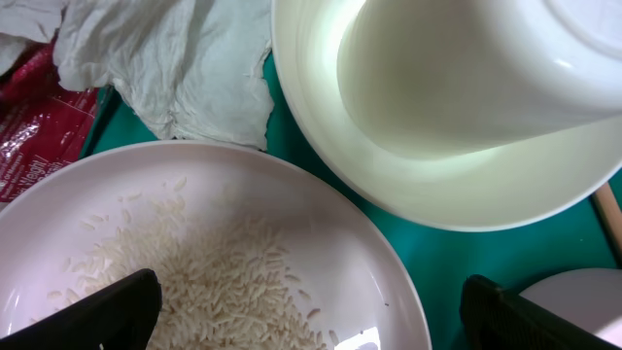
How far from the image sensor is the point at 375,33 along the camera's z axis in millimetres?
90

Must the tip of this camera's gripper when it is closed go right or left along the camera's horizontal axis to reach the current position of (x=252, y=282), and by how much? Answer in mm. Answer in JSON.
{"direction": "left", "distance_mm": 24}

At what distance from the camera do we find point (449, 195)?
12.0 cm

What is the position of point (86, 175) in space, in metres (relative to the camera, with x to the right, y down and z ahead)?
(-0.083, 0.000, 0.115)

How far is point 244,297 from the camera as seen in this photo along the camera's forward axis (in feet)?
0.442

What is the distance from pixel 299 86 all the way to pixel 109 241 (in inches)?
4.02

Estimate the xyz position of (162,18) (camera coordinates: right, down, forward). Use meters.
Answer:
(-0.049, -0.052, 0.104)

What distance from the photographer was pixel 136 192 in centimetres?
13.2

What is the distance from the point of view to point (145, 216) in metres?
0.133

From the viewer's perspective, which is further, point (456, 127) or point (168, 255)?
point (168, 255)

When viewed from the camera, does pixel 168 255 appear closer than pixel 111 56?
No

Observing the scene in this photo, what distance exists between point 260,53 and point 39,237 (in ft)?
0.368

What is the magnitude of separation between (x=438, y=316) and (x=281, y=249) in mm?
78

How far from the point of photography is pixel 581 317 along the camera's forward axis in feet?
0.389

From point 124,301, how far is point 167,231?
0.058m

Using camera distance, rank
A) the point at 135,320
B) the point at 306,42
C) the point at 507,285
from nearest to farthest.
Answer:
the point at 135,320 < the point at 306,42 < the point at 507,285

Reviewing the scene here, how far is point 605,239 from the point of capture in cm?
14.4

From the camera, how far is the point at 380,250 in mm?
126

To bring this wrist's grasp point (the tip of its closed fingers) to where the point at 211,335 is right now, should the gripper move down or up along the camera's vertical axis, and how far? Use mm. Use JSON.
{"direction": "down", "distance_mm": 33}

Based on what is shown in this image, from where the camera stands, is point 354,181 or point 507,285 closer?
point 354,181

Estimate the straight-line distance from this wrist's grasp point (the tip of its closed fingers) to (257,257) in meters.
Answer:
0.047

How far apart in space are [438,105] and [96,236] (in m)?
0.139

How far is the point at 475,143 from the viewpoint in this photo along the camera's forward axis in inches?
3.78

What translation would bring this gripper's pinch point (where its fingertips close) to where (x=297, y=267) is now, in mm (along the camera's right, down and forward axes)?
(-5, 6, 42)

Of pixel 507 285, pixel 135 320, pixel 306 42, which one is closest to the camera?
pixel 135 320

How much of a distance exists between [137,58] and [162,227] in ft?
0.220

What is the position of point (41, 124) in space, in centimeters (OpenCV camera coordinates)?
(-10.6, -2.0, 12.2)
